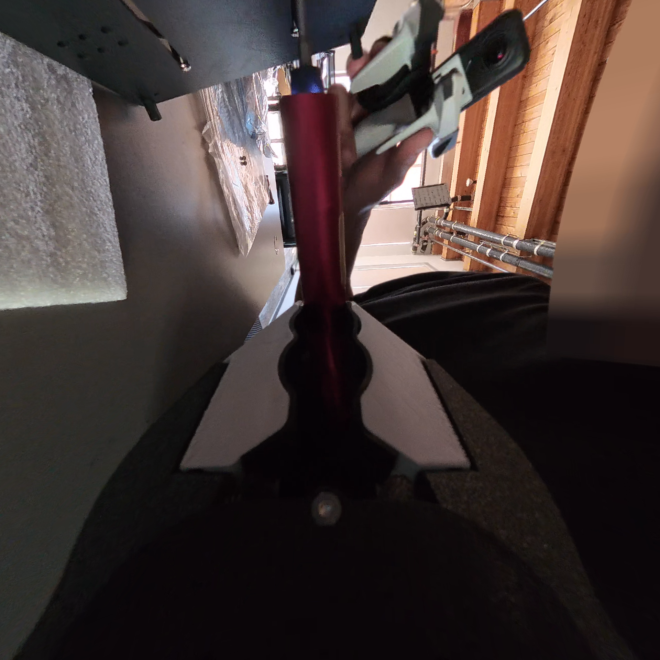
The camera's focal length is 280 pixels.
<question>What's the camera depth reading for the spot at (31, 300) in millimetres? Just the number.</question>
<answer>99</answer>
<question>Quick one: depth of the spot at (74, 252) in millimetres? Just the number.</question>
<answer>116</answer>
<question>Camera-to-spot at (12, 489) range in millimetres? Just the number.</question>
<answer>92</answer>
